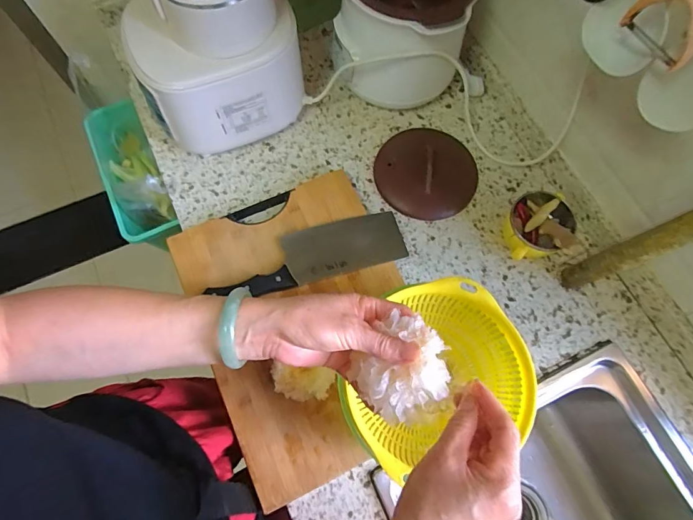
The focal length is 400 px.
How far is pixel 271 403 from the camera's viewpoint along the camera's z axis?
522 millimetres

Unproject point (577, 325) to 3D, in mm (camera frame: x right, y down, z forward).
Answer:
(342, 96, 590)

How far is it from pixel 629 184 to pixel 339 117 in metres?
0.455

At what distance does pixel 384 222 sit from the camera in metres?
0.596

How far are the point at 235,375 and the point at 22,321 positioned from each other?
0.266 m

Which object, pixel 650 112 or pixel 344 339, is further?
pixel 650 112

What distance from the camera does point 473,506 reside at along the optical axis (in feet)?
0.860

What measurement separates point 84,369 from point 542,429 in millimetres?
742

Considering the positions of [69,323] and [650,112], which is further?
[650,112]

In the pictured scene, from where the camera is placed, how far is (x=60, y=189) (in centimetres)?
198.7

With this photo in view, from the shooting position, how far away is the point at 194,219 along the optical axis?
633 millimetres

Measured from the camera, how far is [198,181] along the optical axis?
25.61 inches

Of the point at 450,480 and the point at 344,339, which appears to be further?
the point at 344,339

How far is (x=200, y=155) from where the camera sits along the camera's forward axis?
65.8cm

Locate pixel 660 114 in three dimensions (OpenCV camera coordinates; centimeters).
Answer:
(28.9, -13.4, 36.8)

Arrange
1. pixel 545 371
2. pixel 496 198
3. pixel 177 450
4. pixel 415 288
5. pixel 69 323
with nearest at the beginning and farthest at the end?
pixel 69 323 < pixel 177 450 < pixel 415 288 < pixel 545 371 < pixel 496 198

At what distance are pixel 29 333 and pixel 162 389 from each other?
0.239 meters

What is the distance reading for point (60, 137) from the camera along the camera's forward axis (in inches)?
75.78

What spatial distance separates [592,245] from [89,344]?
0.675 metres

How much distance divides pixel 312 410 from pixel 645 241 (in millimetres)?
447

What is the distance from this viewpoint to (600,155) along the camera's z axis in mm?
576

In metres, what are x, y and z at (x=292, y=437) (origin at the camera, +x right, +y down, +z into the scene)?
(-0.069, 0.227, 0.511)

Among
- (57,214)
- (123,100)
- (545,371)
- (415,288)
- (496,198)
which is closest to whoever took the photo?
(415,288)
